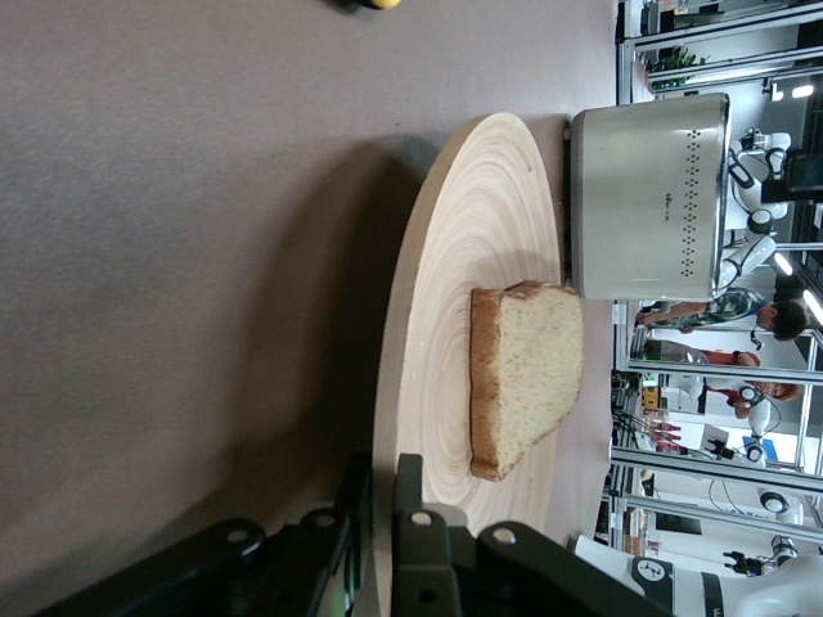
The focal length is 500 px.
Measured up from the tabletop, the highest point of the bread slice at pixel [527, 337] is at 2.6 inches.
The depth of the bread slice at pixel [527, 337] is 11.1 inches.
